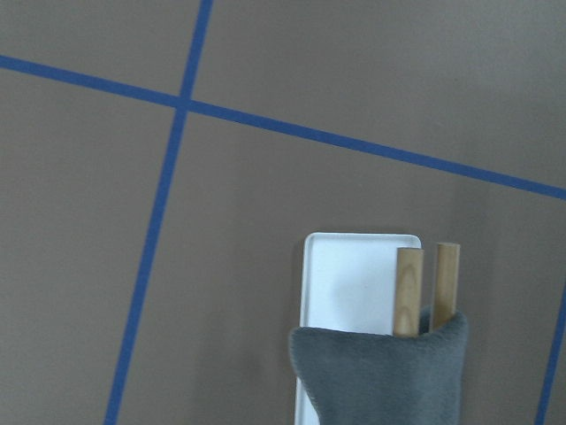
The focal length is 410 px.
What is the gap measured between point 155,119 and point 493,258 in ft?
1.094

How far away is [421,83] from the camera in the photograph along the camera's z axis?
377mm

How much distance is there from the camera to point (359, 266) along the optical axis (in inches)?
14.55

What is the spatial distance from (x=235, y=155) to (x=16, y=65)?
18.6 centimetres

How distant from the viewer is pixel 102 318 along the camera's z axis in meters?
0.337

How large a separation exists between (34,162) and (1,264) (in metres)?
0.085

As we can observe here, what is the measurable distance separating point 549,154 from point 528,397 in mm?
238

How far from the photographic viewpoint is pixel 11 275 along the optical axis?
0.326 m

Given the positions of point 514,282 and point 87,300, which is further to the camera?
point 514,282

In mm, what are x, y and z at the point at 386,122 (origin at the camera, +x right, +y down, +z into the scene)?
(94, -84, 372)

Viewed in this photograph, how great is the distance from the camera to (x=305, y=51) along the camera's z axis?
0.360 metres

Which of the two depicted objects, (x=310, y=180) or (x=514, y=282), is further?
(x=514, y=282)

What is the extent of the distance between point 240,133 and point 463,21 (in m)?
0.235

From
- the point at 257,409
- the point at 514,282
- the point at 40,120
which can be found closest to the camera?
the point at 40,120

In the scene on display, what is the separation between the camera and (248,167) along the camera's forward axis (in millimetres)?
354

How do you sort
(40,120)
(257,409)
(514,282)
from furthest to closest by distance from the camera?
(514,282) → (257,409) → (40,120)

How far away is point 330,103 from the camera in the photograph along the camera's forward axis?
1.195ft

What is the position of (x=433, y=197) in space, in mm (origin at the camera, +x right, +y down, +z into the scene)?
(139, -16, 381)

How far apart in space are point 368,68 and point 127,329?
0.307 meters

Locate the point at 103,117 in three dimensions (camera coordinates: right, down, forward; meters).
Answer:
(-0.146, -0.080, 0.335)

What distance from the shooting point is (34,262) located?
329 millimetres

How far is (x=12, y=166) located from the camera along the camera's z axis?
325mm

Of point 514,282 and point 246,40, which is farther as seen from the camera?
point 514,282
